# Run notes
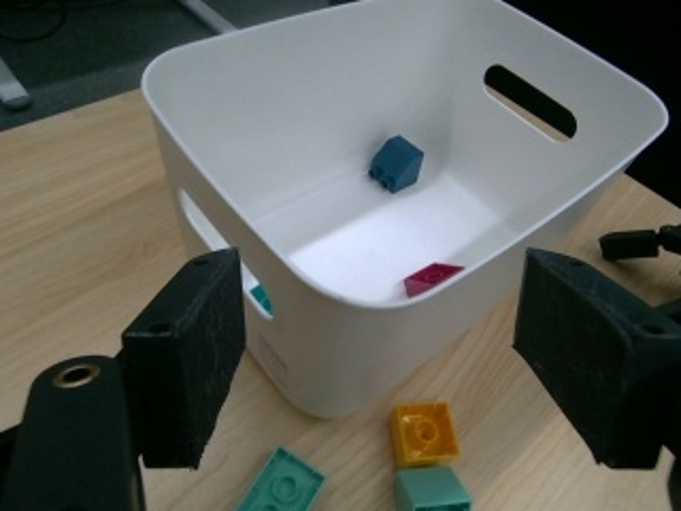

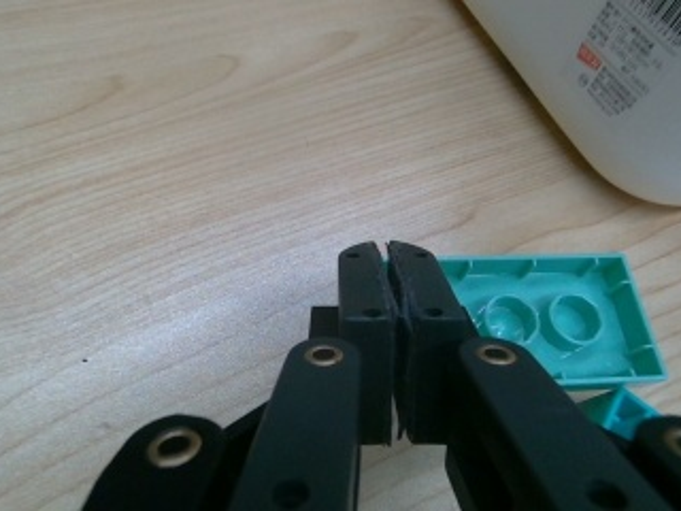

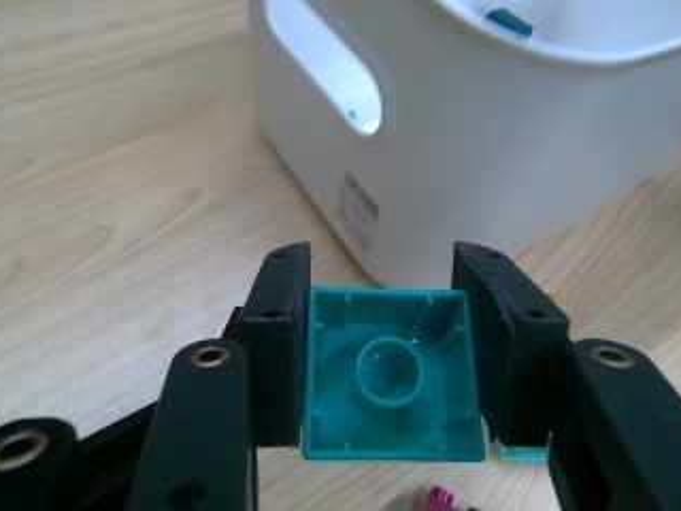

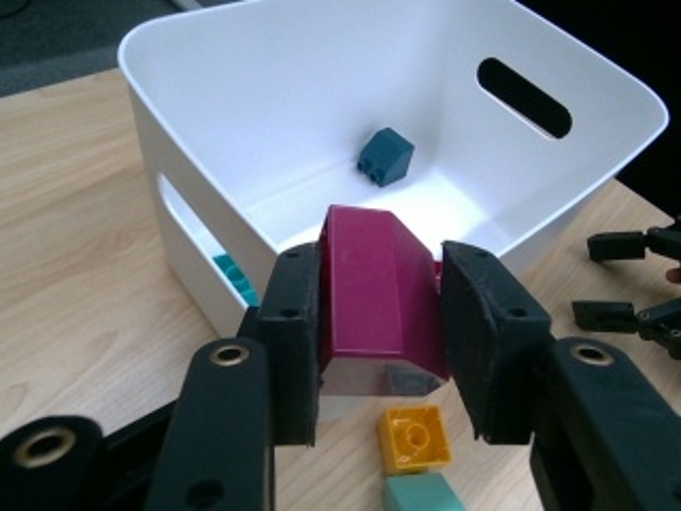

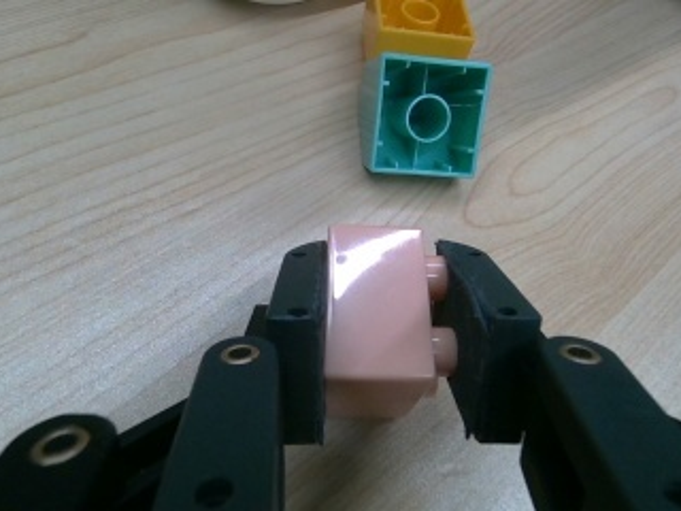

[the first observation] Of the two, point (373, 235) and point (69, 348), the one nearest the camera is point (69, 348).
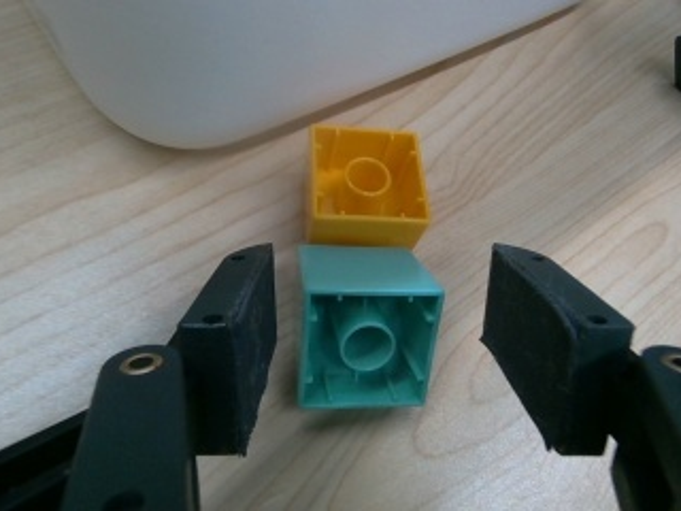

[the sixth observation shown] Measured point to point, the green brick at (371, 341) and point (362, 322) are 0.9 cm apart.
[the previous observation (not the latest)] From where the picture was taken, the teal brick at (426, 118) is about 13.7 cm away.
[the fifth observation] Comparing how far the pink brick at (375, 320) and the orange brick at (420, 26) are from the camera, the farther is the orange brick.
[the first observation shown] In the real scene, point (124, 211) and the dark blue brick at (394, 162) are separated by 21.7 cm, point to point.
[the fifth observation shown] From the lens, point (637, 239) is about 14.7 cm away.
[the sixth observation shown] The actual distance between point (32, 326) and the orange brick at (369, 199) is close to 9.2 cm.
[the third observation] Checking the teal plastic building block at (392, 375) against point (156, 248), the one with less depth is the teal plastic building block at (392, 375).
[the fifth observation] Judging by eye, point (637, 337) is 12.9 cm from the camera.
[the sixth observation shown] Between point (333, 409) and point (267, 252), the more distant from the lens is point (333, 409).
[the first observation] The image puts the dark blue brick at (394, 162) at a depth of 38.6 cm.
